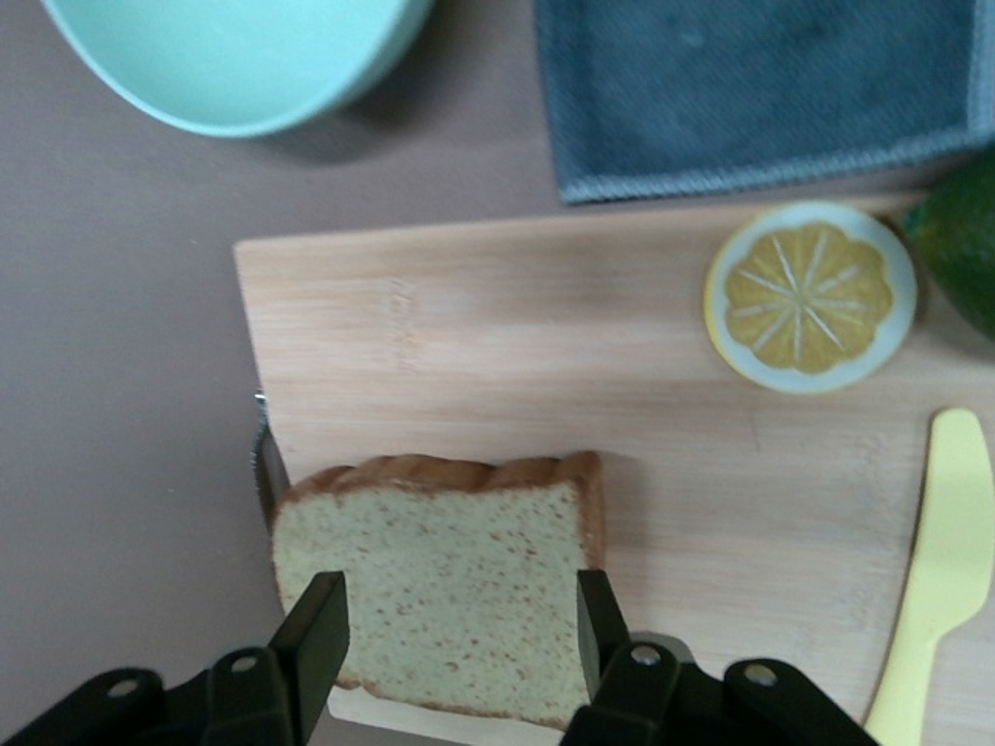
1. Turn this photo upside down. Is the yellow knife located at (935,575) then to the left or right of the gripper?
left
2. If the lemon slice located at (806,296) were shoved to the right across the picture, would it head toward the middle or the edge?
the edge
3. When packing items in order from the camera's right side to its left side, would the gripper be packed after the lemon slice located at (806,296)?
yes
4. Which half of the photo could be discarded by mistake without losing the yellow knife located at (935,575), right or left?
left
